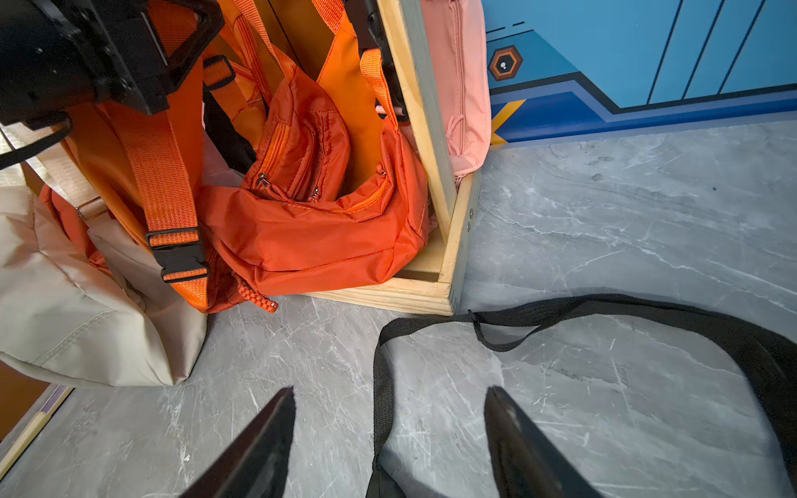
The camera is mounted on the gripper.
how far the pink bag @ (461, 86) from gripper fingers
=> About 35.4 centimeters
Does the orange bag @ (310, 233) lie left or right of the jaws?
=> Left
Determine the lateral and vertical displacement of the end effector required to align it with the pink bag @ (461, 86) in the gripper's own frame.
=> 8.6 centimeters to the right, 9.6 centimeters up
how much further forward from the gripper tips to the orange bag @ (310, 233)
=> About 23.5 centimeters
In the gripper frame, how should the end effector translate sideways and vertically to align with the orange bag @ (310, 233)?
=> 9.6 centimeters to the left, 4.9 centimeters down
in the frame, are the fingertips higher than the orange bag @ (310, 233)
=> No
